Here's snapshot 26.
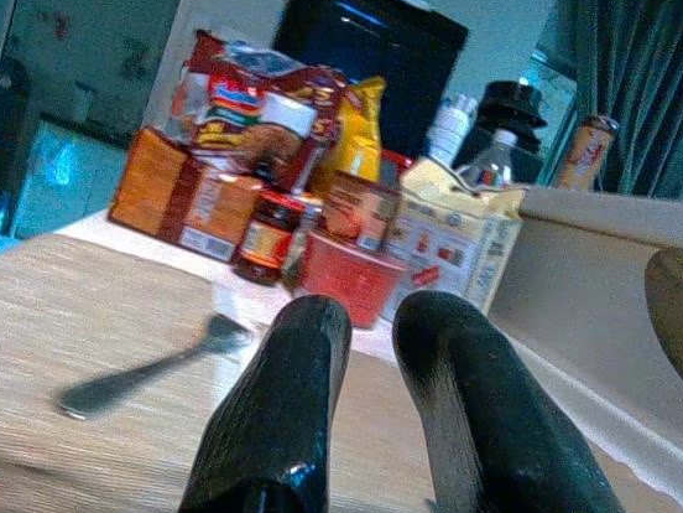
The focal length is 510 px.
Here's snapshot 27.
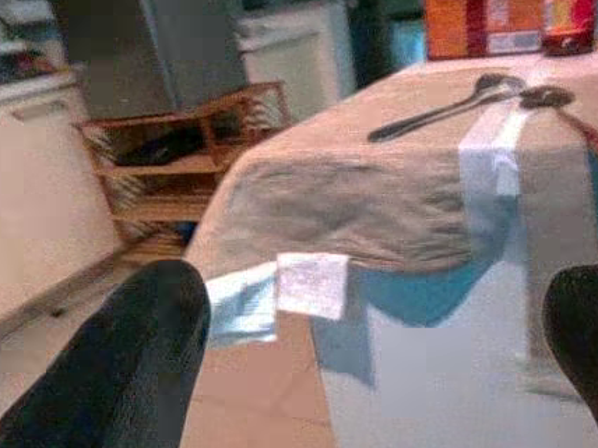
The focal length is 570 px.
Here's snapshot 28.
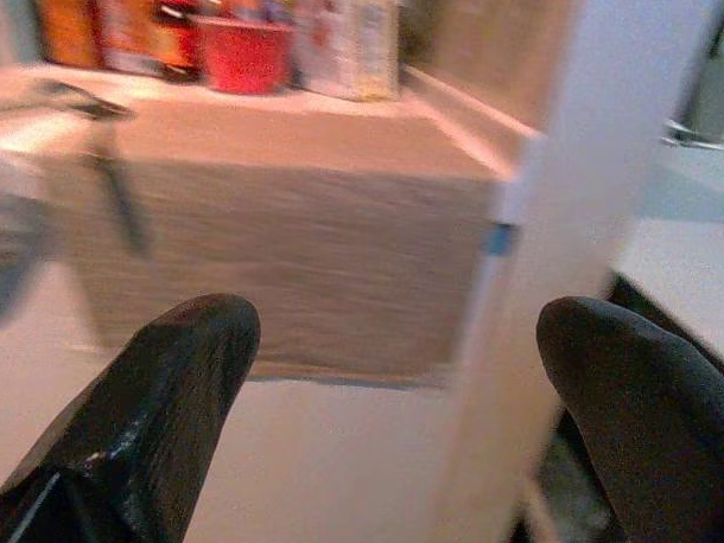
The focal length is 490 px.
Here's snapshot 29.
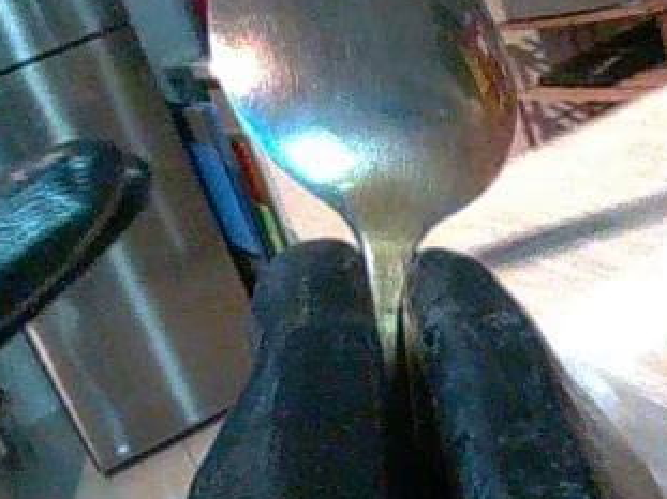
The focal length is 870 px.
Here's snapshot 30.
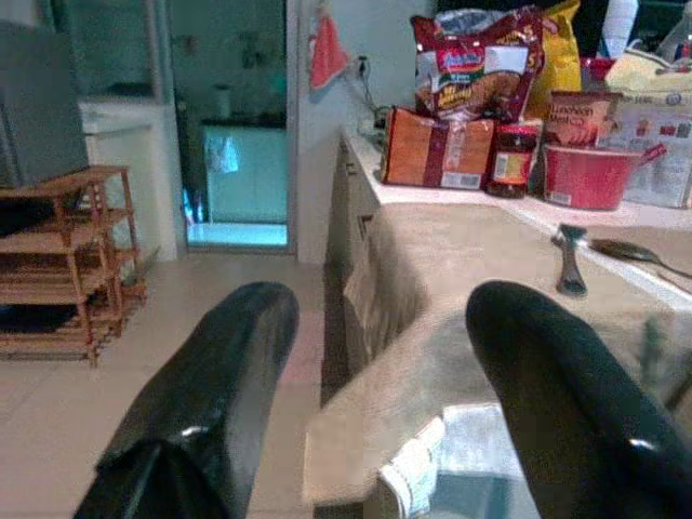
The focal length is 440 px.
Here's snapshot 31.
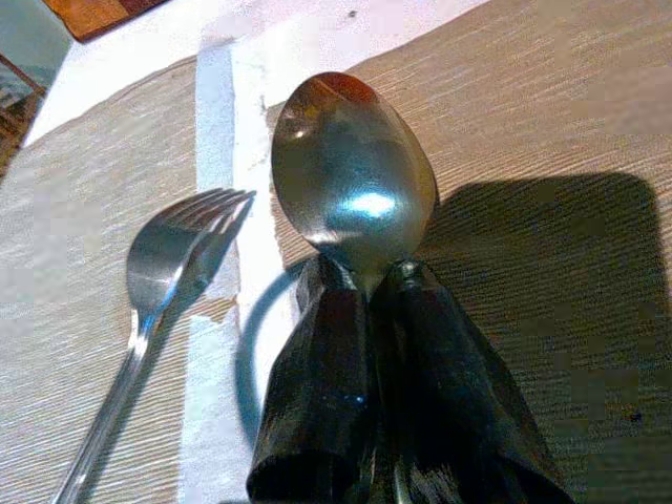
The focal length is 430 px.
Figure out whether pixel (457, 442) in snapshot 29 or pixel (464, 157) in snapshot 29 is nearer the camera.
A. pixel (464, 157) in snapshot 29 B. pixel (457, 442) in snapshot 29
B. pixel (457, 442) in snapshot 29
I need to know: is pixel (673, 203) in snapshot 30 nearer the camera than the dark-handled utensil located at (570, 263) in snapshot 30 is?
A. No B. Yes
A. No
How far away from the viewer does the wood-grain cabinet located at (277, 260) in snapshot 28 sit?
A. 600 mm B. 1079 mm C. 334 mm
C. 334 mm
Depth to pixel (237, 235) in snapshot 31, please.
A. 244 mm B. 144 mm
B. 144 mm
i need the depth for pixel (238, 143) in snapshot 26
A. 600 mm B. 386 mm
A. 600 mm
